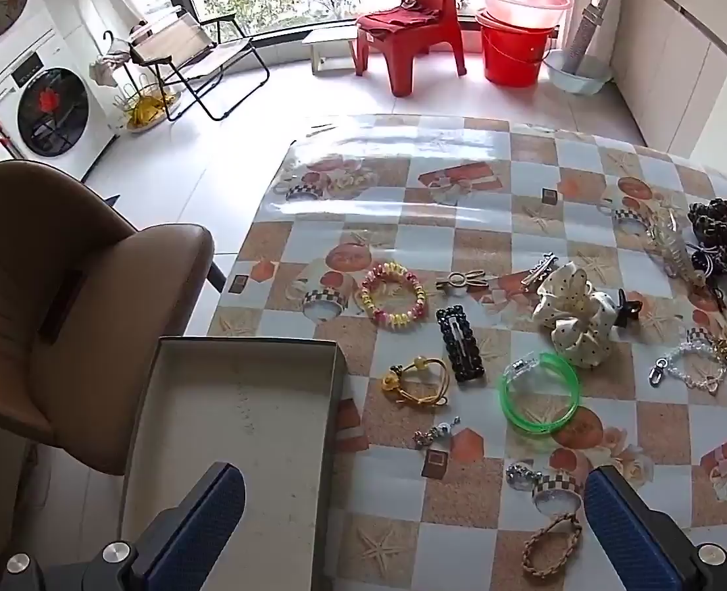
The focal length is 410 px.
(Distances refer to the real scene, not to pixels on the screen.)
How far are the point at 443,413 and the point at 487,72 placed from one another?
1.77 meters

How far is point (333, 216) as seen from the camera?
508 millimetres

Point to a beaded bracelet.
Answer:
(393, 297)

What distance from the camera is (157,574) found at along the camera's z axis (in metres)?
0.06

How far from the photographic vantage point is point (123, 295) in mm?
684

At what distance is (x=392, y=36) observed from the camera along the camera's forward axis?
1409 mm

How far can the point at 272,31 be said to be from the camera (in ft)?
6.38

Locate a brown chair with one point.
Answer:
(33, 308)

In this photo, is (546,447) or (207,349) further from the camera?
(207,349)

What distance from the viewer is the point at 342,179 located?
540 mm

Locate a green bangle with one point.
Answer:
[539,391]

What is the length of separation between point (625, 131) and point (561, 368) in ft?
5.16

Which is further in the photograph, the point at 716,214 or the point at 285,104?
the point at 285,104

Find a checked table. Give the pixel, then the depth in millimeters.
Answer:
[474, 177], 502 millimeters

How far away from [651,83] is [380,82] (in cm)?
118.6

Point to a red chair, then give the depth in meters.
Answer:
(415, 33), 1.431 meters

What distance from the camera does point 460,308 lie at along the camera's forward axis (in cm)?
40.7

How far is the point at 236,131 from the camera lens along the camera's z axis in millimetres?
1724

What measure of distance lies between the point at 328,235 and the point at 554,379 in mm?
305

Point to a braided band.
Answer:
(552, 545)

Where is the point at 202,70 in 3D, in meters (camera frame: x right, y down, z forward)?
(-0.813, -1.121, 1.674)

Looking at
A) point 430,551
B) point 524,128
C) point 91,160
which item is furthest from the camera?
point 91,160

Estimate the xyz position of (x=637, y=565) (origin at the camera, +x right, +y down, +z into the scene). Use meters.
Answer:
(0.061, 0.060, 0.061)
